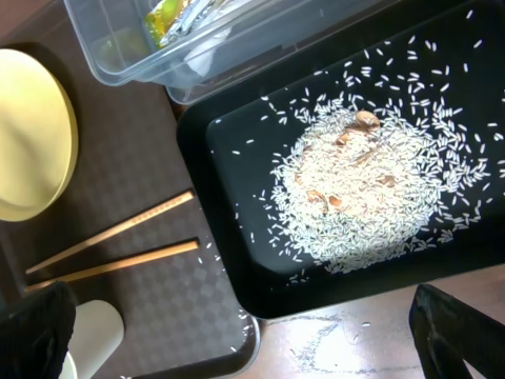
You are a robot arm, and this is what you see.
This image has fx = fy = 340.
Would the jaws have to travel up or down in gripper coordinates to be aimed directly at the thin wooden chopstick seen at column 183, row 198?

Down.

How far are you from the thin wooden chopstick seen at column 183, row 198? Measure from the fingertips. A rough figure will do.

~242 mm.

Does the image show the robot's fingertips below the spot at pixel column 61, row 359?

No.

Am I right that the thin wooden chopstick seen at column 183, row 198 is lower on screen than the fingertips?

No.

